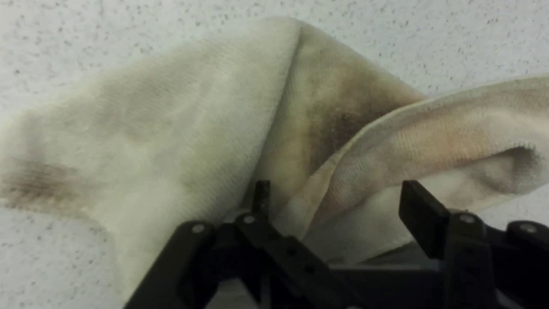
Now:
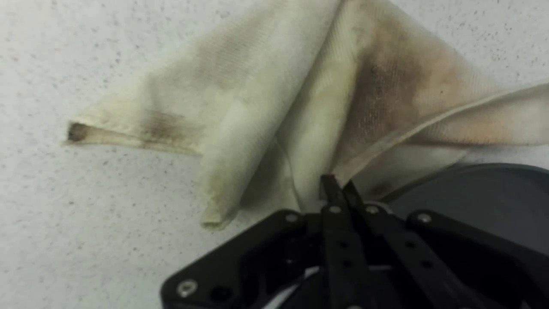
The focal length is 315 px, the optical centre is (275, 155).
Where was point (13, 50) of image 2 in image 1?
out of view
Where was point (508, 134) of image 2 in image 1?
hidden
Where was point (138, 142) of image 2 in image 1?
[4, 200]
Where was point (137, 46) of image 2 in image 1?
[17, 71]
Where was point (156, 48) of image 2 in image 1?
[45, 77]
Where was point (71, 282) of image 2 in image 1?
out of view
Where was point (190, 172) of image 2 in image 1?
[77, 240]
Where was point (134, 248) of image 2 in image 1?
out of view
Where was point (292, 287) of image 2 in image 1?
on the gripper
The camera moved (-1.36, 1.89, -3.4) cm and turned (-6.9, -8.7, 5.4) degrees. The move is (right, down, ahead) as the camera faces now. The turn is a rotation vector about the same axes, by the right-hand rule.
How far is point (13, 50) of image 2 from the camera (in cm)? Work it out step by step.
In image 1: out of view, so can't triangulate
Depth ≈ 16.9 cm
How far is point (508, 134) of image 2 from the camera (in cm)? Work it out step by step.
In image 1: hidden, so can't triangulate
Depth ≈ 22.2 cm
